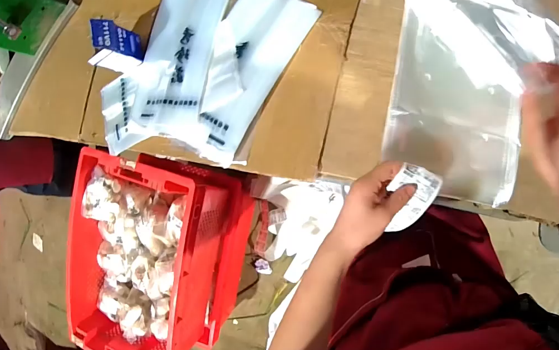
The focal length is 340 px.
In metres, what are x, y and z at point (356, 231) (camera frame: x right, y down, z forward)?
(0.085, 0.062, 0.369)

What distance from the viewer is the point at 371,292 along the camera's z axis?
0.485 meters

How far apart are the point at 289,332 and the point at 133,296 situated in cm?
84.3

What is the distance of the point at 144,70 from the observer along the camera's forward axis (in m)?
0.572

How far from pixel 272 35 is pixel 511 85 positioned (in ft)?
1.227

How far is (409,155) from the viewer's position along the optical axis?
476mm

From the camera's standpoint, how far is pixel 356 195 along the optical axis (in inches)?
15.15

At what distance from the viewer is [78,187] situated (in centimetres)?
89.1

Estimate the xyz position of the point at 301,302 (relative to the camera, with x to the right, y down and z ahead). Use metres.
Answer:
(0.021, 0.141, 0.364)

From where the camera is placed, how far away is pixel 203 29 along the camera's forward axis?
0.534m

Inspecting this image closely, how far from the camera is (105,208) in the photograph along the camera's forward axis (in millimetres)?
874

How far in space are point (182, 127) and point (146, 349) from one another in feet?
2.653

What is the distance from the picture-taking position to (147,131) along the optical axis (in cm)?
56.3

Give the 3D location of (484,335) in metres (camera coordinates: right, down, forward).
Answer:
(0.154, 0.123, 0.208)

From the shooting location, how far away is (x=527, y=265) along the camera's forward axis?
1207 mm
